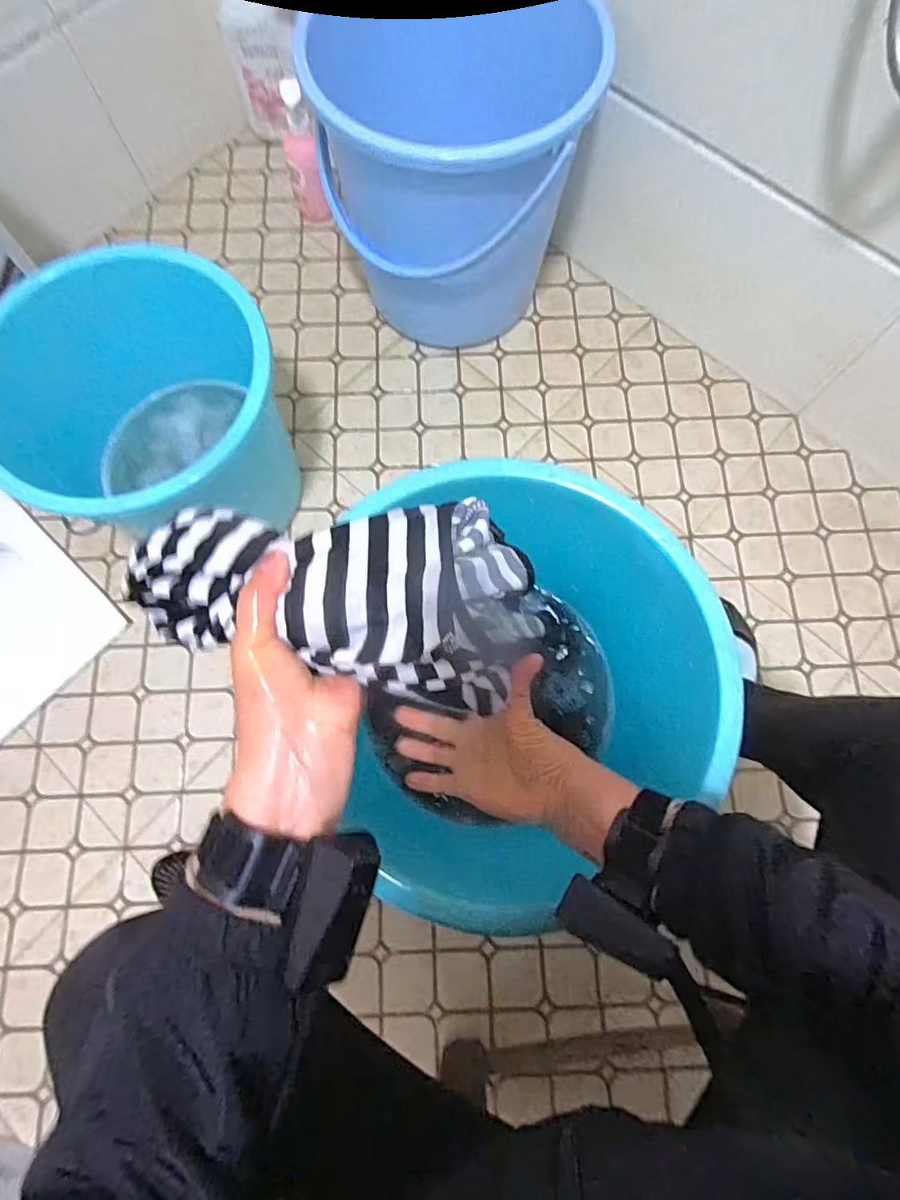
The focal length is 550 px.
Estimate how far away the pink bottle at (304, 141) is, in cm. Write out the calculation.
Opposite edges: (286, 77), (315, 224)
Physical size ~ 25.4 cm
Apparent size = sqrt((315 - 286)**2 + (224 - 77)**2) = 150 px
Distance from the camera = focal length * physical size / apparent size = 550 * 25.4 / 150 = 93.1 cm
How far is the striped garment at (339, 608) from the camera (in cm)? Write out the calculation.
Opposite edges: (127, 600), (533, 584)
Physical size ~ 25.9 cm
Apparent size = sqrt((533 - 127)**2 + (600 - 584)**2) = 406 px
Distance from the camera = focal length * physical size / apparent size = 550 * 25.9 / 406 = 35.1 cm
